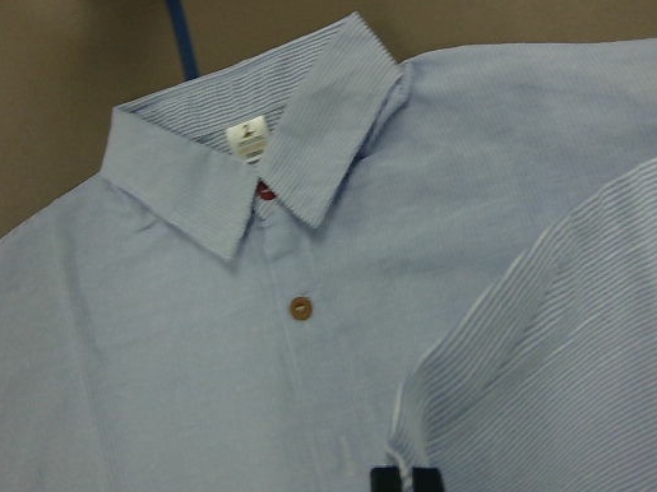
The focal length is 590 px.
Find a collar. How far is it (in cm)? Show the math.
Location: (332, 80)
Edges: (136, 198), (407, 92)
Span in pixels = √((407 - 136)² + (198 - 92)²) = 291 px
Physical span ≈ 17.4 cm
Depth = focal length · physical span / span in pixels = 590 · 17.4 / 291 = 35.3 cm
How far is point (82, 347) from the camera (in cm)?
36.3
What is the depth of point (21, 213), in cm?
38.8
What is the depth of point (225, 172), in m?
0.347
